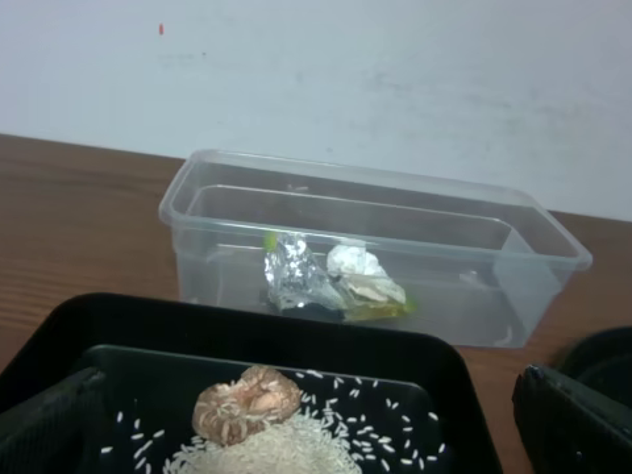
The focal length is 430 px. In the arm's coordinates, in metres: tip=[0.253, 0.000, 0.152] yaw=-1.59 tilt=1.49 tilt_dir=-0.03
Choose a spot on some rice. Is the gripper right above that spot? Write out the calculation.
Rice: at (285, 453)
Spot straight below the gripper: below the picture
Error right in the picture ~ 0.009 m
Error up in the picture ~ 0.082 m
Picture right, in the arm's axes = (cos(yaw), sin(yaw)) = (cos(-1.59), sin(-1.59)) = (-0.019, -1.000)
Picture up, in the arm's axes = (-sin(yaw), cos(yaw)) = (1.000, -0.019)
Move = error right * picture right + error up * picture up = 0.009 * (-0.019, -1.000) + 0.082 * (1.000, -0.019) = (0.082, -0.011) m
Target = tip + move = (0.253, 0.000) + (0.082, -0.011) = (0.335, -0.011) m
Distance to move = sqrt(0.082**2 + (-0.011)**2) = 0.083 m
Lined up (within 0.02 m)? 0.083 >= 0.02, so no
